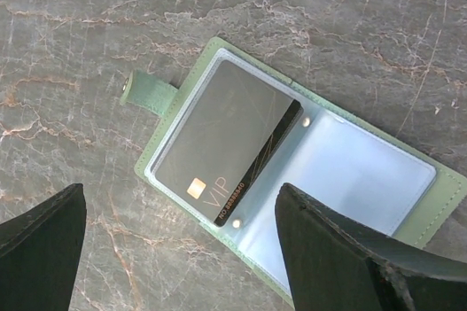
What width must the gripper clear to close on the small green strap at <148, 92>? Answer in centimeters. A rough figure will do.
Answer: 2 centimeters
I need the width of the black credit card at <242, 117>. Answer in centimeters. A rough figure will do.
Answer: 6 centimeters
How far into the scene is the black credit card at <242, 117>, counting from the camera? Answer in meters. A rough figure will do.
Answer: 0.22 meters
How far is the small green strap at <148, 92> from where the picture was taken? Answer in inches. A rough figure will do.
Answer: 10 inches
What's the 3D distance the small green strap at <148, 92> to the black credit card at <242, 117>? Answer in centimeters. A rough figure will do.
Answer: 6 centimeters
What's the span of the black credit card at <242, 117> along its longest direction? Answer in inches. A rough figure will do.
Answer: 3 inches
